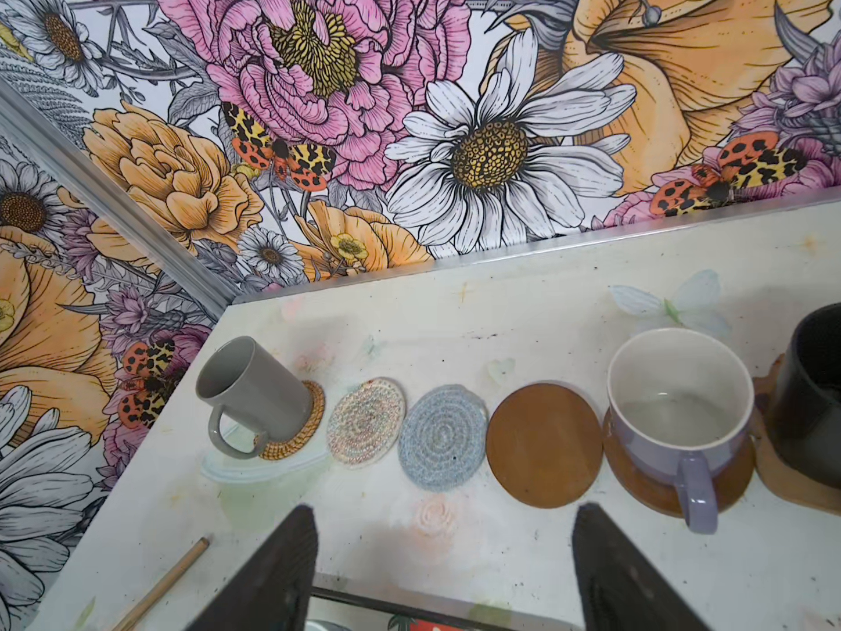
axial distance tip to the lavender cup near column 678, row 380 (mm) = 200
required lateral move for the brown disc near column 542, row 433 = right
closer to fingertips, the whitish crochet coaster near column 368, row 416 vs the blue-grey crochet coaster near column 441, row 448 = blue-grey crochet coaster
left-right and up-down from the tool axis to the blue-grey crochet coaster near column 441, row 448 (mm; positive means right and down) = 1, 224
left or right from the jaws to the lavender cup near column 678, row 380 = right
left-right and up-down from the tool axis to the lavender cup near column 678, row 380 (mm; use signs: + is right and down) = 198, 113
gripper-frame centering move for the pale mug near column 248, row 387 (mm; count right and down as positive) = -214, 187
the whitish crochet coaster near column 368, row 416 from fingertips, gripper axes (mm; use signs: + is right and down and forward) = -87, 241, 304
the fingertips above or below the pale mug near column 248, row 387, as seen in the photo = below
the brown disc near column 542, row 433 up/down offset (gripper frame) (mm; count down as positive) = 184
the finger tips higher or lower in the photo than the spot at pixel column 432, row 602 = higher
